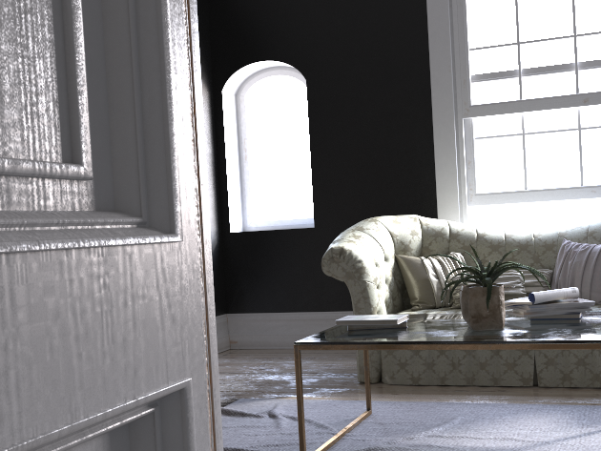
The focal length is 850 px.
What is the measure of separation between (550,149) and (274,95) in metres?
2.63

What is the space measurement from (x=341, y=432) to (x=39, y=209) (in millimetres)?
3616

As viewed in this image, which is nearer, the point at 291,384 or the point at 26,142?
the point at 26,142

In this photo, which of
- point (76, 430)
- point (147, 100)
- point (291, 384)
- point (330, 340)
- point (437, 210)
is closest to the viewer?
point (76, 430)

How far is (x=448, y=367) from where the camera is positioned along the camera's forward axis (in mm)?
5461

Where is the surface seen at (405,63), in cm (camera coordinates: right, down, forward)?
(89, -137, 725)

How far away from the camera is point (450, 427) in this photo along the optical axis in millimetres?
4299

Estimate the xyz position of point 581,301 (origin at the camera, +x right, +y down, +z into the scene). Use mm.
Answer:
(1326, 361, 4005)

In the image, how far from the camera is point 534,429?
417cm

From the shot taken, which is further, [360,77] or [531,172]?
[360,77]

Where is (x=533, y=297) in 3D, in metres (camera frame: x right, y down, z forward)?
(1.09, 0.34, 3.96)

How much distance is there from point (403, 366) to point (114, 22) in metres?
4.88

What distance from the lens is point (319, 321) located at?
24.7 feet

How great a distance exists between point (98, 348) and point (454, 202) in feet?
20.9

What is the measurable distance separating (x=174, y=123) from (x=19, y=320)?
0.33m

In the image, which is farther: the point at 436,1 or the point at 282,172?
the point at 282,172

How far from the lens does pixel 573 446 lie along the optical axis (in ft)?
12.5

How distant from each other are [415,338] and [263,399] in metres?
1.91

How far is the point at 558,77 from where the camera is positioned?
22.1ft

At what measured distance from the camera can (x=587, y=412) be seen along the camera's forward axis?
448cm

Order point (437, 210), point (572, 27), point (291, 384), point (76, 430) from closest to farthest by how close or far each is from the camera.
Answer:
1. point (76, 430)
2. point (291, 384)
3. point (572, 27)
4. point (437, 210)

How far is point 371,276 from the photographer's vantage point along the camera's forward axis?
5736 mm

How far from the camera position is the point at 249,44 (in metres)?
7.75
